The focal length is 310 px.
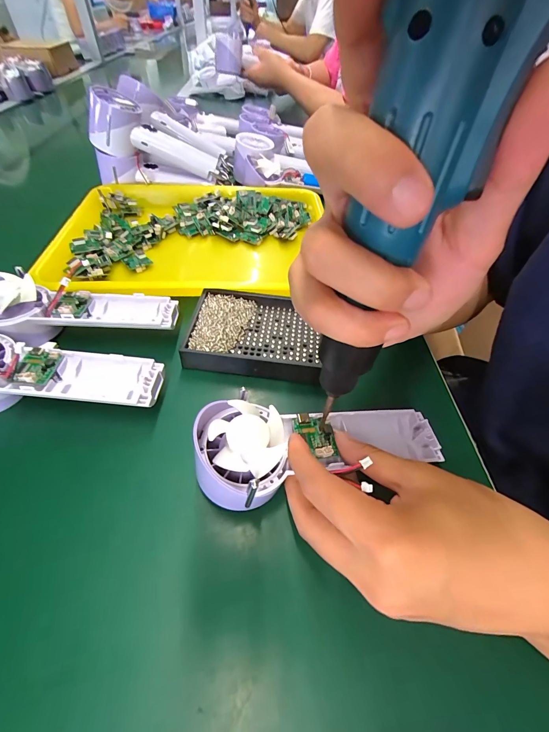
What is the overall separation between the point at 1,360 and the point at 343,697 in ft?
1.16

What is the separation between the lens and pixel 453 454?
0.23 meters

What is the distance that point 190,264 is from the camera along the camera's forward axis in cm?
39.9

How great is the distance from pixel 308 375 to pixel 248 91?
1009mm

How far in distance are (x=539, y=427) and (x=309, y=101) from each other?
844mm

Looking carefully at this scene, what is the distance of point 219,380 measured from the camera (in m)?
0.28

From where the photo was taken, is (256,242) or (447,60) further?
(256,242)

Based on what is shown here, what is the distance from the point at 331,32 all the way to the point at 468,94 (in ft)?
5.70

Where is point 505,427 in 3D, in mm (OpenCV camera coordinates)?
(199, 53, 271)

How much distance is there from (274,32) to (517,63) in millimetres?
1935

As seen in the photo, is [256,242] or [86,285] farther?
[256,242]

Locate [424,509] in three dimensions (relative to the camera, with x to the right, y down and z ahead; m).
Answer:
(0.072, 0.068, 0.150)

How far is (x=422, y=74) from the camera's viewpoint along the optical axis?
9.0cm

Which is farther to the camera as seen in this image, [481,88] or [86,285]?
[86,285]

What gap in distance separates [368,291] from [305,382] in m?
0.17

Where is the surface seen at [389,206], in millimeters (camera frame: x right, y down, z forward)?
(35, -49, 95)

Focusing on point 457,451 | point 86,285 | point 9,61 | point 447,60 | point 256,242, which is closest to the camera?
point 447,60

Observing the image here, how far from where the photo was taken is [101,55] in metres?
1.07

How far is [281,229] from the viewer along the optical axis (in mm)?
418

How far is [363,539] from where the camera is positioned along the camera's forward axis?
5.56 inches

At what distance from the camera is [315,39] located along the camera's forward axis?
1245mm

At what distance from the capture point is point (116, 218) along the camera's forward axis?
41.8cm

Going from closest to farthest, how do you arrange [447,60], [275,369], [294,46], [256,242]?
[447,60], [275,369], [256,242], [294,46]
